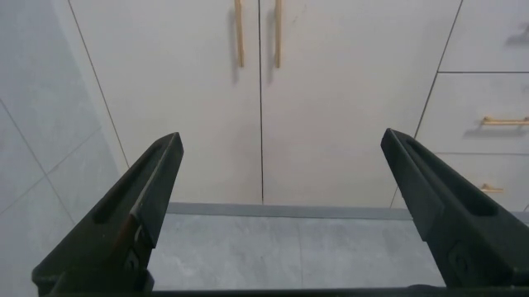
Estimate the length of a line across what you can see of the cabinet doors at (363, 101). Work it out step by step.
Physical span ≈ 40.9 cm
Opposite edges: (262, 100), (424, 103)
Span in pixels = √((424 − 262)² + (103 − 100)²) = 162 px
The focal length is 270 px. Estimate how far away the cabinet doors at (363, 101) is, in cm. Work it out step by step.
Depth = focal length × physical span / span in pixels = 270 × 40.9 / 162 = 68.2 cm
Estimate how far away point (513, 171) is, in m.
0.797
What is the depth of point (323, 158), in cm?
78.3
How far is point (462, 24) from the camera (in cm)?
56.9
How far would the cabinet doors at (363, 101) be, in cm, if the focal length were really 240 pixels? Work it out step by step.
Depth = focal length × physical span / span in pixels = 240 × 40.9 / 162 = 60.6 cm
